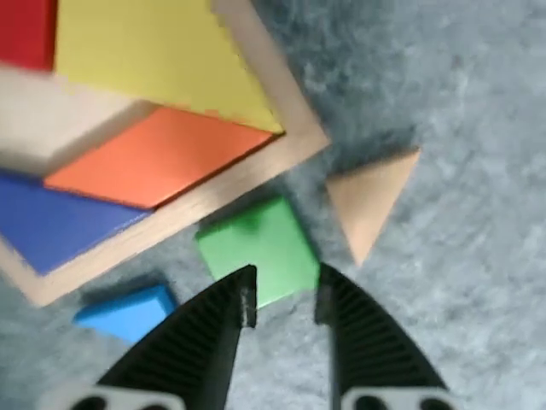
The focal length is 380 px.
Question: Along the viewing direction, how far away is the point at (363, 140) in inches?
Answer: 5.3 inches.

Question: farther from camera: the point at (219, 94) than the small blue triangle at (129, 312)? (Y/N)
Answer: N.

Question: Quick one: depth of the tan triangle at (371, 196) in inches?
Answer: 5.2 inches.

